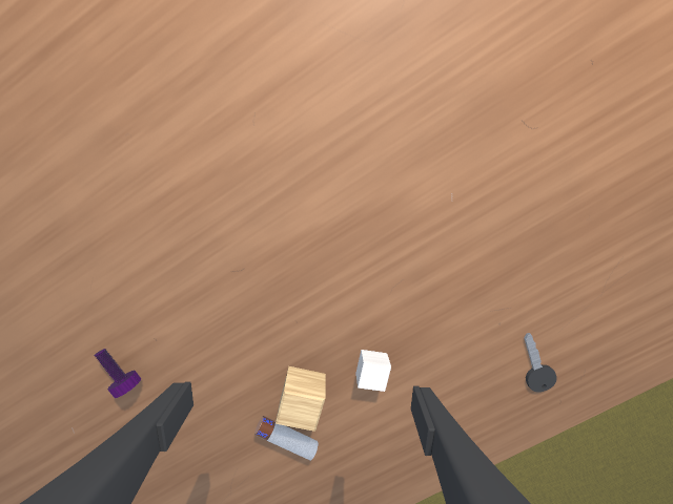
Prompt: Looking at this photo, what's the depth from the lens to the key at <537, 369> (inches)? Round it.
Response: About 9 in from the camera.

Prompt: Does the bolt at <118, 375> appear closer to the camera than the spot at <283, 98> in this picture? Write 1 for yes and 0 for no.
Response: 0

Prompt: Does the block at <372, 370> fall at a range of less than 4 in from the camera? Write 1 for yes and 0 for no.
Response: 0

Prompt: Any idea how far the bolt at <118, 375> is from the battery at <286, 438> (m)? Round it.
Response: approx 0.13 m

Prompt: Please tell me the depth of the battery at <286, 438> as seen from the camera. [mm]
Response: Its depth is about 240 mm.

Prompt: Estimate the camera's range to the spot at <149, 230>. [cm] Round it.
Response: Roughly 21 cm.

